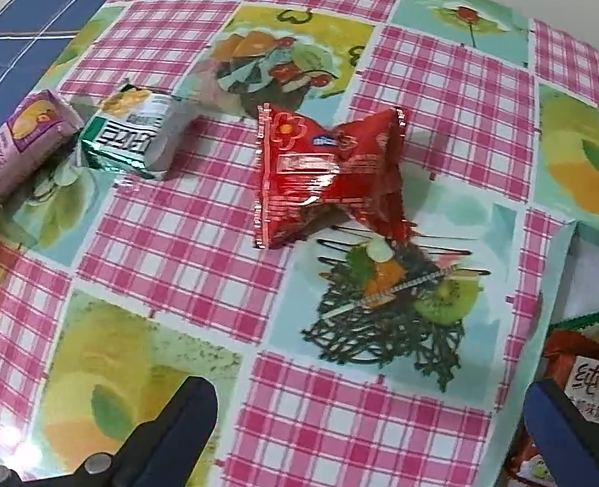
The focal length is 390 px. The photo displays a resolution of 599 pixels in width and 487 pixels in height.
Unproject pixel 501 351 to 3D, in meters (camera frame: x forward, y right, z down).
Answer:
(0.180, 0.105, 0.056)

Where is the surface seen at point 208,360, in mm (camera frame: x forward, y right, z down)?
(189, -47, 57)

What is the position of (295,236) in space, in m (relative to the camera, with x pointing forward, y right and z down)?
(0.211, -0.002, -0.004)

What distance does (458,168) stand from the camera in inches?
8.64

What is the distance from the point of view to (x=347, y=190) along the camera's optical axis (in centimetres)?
17.6

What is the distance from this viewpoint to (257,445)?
172 millimetres

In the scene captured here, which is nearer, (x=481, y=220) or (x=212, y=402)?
(x=212, y=402)

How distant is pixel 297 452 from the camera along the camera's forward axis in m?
0.17

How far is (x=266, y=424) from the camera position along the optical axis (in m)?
0.17

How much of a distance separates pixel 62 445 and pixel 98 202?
0.486 ft

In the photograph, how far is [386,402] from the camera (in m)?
0.18

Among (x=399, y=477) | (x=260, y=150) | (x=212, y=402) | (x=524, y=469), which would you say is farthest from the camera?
(x=260, y=150)

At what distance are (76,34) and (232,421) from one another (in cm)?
37.9

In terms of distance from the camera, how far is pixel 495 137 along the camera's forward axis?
0.23 metres

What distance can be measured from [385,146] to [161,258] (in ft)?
0.44

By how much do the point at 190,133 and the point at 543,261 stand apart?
0.23 m

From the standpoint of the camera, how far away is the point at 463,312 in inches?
7.48

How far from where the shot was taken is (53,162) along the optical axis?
24.7 centimetres

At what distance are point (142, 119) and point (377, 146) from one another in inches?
5.58

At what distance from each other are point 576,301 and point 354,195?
0.14m

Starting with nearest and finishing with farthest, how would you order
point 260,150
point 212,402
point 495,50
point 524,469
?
point 212,402 < point 524,469 < point 260,150 < point 495,50

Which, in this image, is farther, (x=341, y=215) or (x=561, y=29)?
(x=561, y=29)

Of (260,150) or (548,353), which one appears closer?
(548,353)
